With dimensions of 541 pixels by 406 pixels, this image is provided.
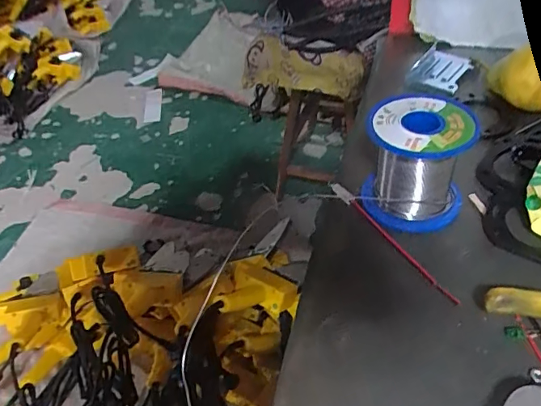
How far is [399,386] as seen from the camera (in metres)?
0.24

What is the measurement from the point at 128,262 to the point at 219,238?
0.47 meters

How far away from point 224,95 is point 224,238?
2.528 ft

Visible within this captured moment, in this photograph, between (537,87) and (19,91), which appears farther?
(19,91)

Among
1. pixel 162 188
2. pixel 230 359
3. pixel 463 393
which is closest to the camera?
pixel 463 393

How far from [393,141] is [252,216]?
1.19 metres

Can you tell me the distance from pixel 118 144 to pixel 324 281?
5.804ft

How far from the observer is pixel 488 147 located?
0.36 metres

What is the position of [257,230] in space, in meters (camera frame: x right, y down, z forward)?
(-0.040, 0.084, 1.477)

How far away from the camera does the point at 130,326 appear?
736 millimetres

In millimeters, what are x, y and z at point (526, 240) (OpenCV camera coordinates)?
(158, 23, 294)

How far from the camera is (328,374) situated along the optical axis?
9.68 inches

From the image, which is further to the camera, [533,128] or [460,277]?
[533,128]

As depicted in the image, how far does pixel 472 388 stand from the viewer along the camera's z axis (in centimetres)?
23.6

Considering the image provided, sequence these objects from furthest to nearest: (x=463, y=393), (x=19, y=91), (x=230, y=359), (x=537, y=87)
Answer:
(x=19, y=91), (x=230, y=359), (x=537, y=87), (x=463, y=393)

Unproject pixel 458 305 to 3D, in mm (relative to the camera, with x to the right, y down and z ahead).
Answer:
(106, 58, 269)

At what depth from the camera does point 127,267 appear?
91.0cm

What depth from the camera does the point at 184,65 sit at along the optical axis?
227.6cm

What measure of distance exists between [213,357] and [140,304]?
0.16 meters

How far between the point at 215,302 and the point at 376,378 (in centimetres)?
55.0

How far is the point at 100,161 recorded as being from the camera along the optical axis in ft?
5.62

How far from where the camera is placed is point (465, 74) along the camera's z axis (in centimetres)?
44.2

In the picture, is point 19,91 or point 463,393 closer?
point 463,393
